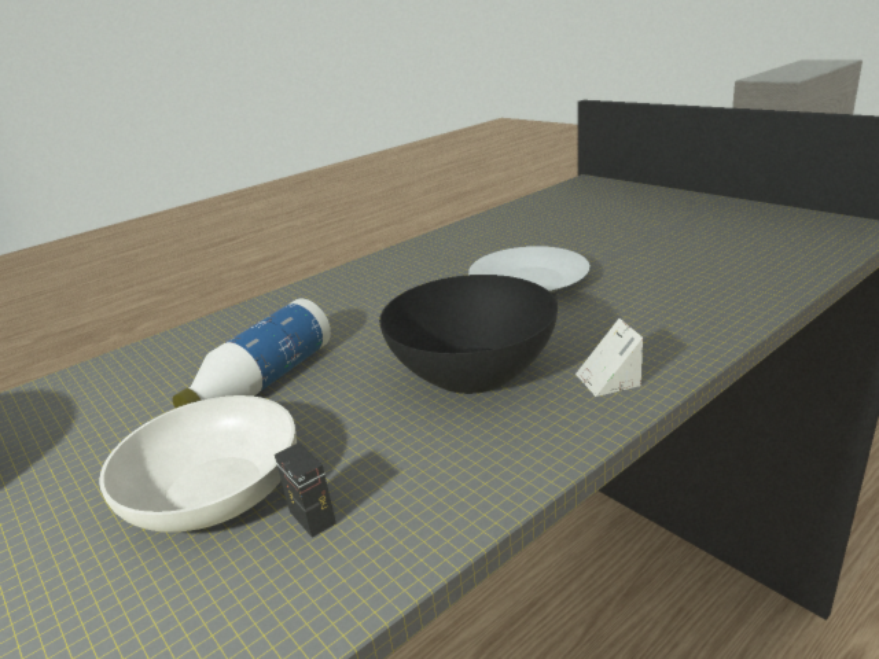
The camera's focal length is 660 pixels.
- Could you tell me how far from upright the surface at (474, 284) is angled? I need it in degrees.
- About 12°.
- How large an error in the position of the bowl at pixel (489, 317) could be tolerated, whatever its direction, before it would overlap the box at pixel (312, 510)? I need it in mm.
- About 150 mm.
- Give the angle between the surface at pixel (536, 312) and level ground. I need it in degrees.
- About 63°.
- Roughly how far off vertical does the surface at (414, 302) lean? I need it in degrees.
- About 17°.
